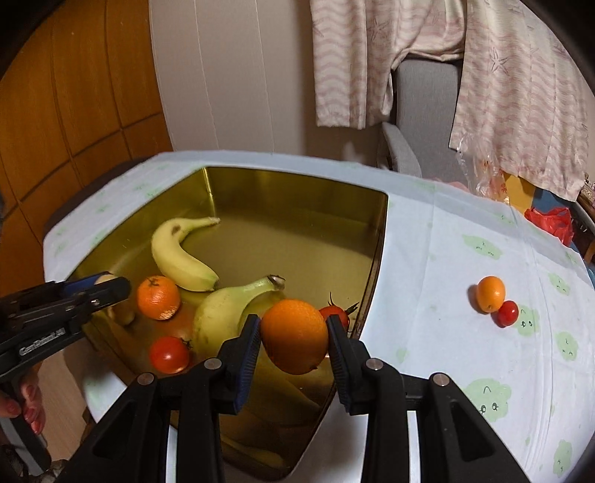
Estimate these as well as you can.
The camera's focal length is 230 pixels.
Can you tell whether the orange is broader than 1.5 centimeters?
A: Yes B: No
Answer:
A
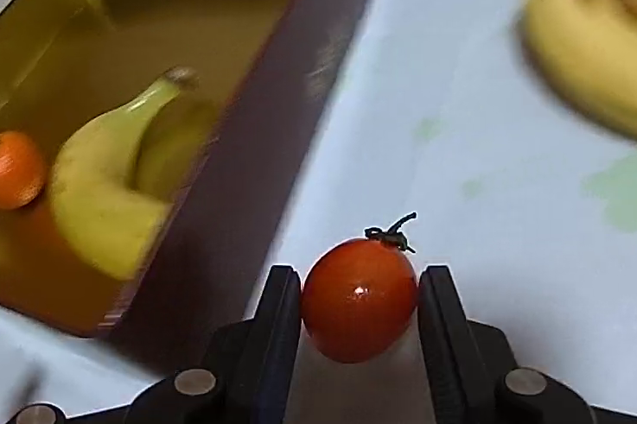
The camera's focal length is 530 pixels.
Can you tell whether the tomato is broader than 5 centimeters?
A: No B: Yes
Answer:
A
